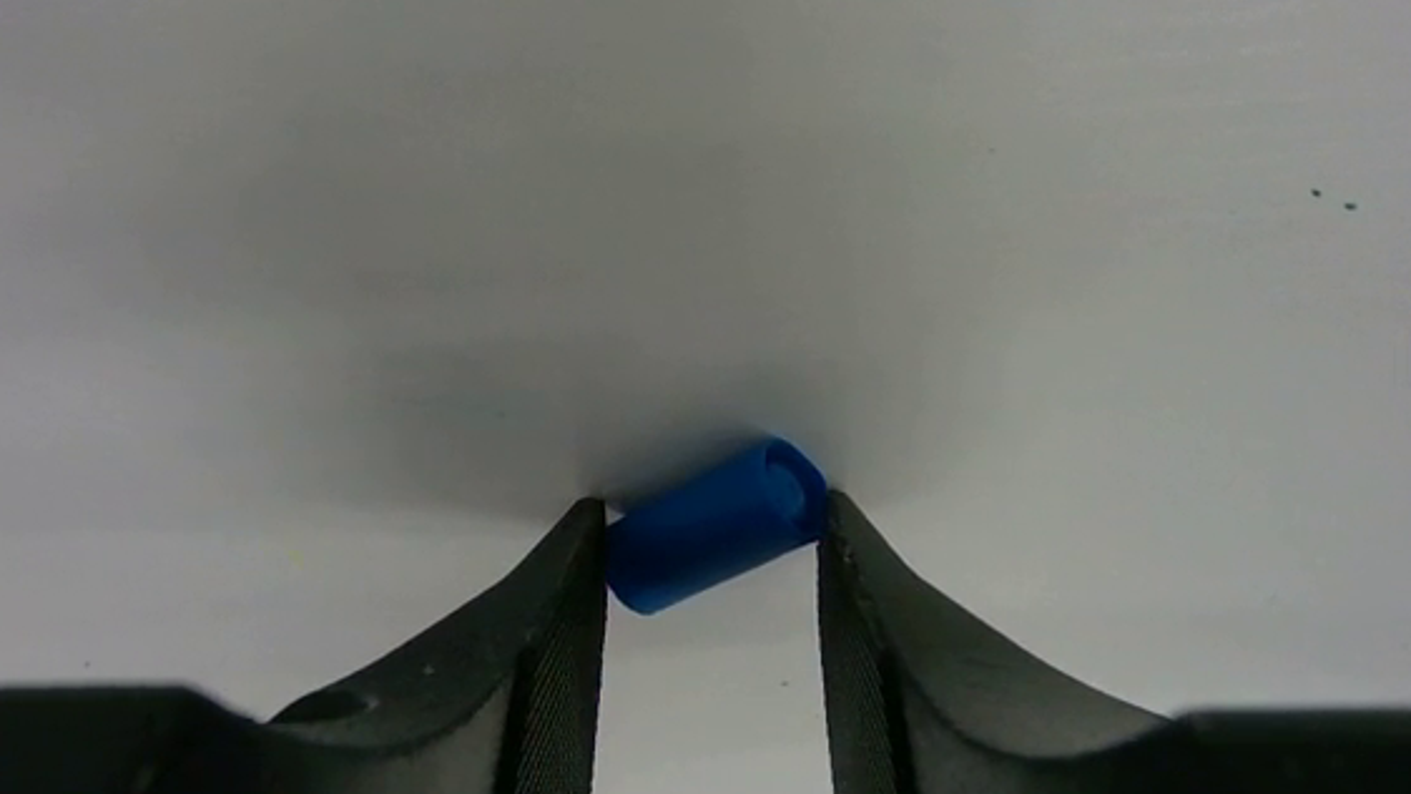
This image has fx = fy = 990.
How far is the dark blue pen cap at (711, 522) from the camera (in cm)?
14.4
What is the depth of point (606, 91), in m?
0.10
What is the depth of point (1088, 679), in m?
0.19
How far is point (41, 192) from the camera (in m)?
0.11
